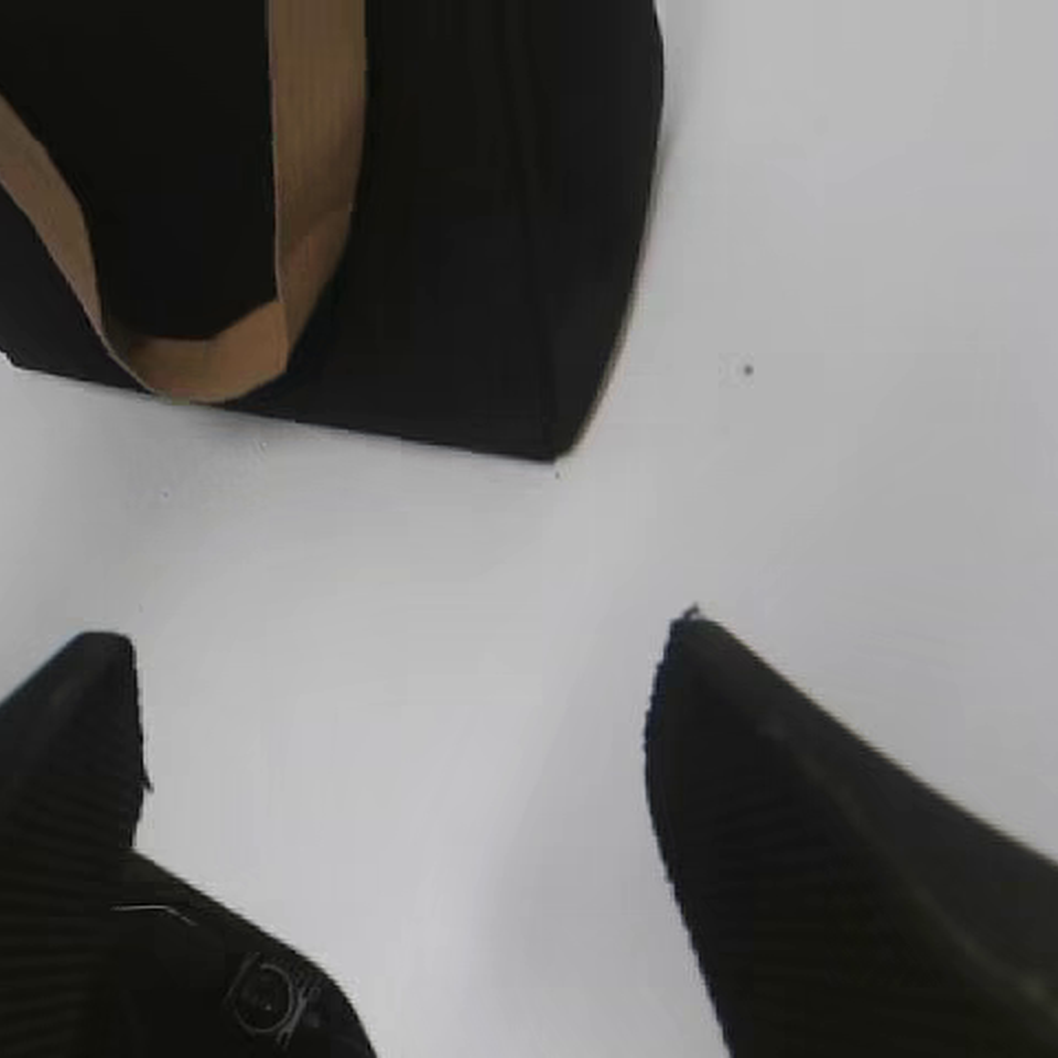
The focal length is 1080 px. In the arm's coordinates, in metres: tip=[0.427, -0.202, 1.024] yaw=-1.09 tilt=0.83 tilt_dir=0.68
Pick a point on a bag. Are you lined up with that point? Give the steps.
Bag: at (446, 221)
Spot straight below the gripper: (546, 849)
Gap right in the image: about -0.009 m
Gap up in the image: about 0.158 m
Image right, in the arm's axes = (cos(yaw), sin(yaw)) = (cos(-1.09), sin(-1.09)) = (0.462, -0.887)
Image up, in the arm's axes = (-sin(yaw), cos(yaw)) = (0.887, 0.462)
Move = gap right * image right + gap up * image up = -0.009 * (0.462, -0.887) + 0.158 * (0.887, 0.462) = (0.136, 0.081) m
Goal = tip + move = (0.427, -0.202) + (0.136, 0.081) = (0.563, -0.121) m
Length of the move = sqrt(0.136^2 + 0.081^2) = 0.158 m
Lined up (within 0.02 m)? 0.158 >= 0.02, so no
